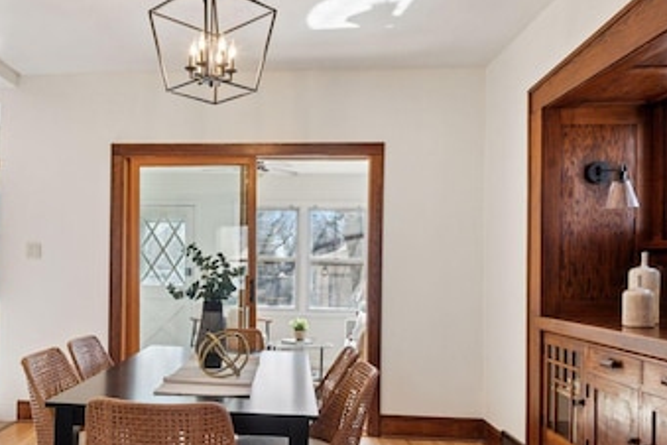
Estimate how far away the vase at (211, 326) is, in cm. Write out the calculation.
Opposite edges: (215, 299), (206, 367)
Actual size ≈ 29.7 cm
Size in the image = sqrt((215 - 206)^2 + (367 - 299)^2) = 69 px
Focal length ≈ 700 px
Depth = focal length * actual size / size in the image = 700 * 29.7 / 69 = 301.3 cm
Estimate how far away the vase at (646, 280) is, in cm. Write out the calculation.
Opposite edges: (644, 250), (655, 311)
Actual size ≈ 28.8 cm
Size in the image = sqrt((655 - 644)^2 + (311 - 250)^2) = 62 px
Depth = focal length * actual size / size in the image = 700 * 28.8 / 62 = 325.2 cm
